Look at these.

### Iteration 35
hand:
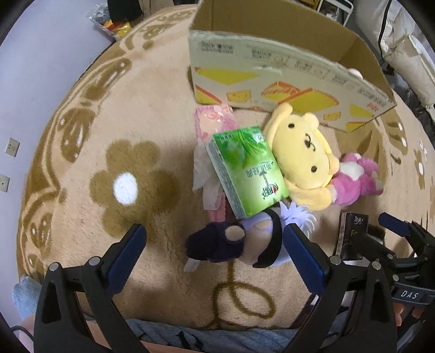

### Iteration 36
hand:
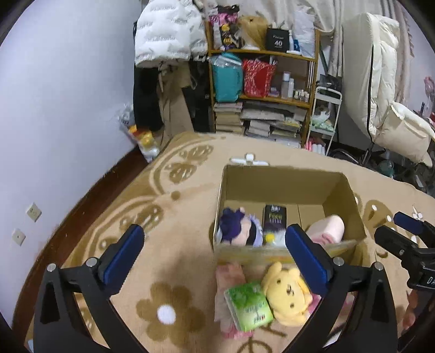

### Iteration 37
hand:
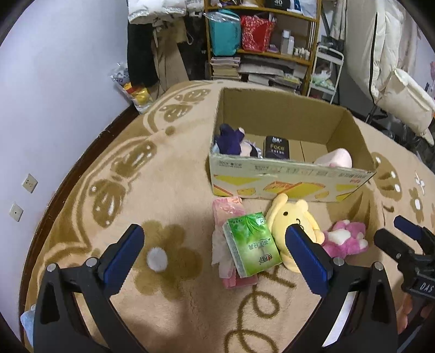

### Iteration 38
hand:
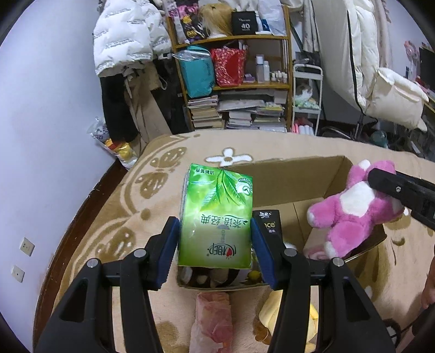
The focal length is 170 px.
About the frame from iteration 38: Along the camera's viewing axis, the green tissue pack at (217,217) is 10.8 centimeters out.
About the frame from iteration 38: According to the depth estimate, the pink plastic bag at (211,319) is 15.8 centimeters from the camera.
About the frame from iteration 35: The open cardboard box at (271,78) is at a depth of 13.3 centimeters.
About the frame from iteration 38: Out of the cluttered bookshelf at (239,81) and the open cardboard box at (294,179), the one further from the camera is the cluttered bookshelf.
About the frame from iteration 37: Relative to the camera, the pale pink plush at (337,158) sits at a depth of 20.9 centimeters.
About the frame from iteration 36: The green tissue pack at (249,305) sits 18.0 centimeters from the camera.
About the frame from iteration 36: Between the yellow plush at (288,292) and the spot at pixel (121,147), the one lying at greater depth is the spot at pixel (121,147).
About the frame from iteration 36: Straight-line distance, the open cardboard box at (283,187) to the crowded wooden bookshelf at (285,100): 90.9 centimeters.
